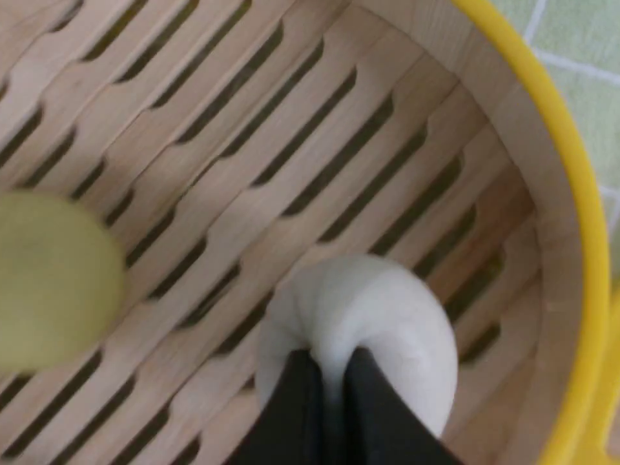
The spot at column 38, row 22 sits 0.19 meters from the camera.
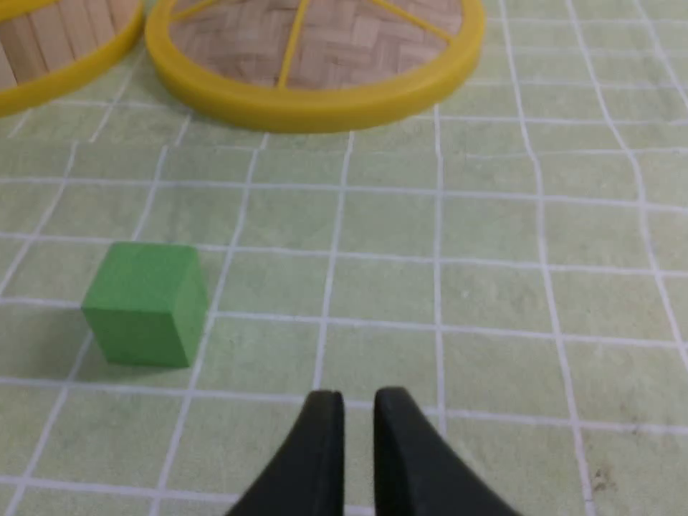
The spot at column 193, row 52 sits 0.39 meters from the camera.
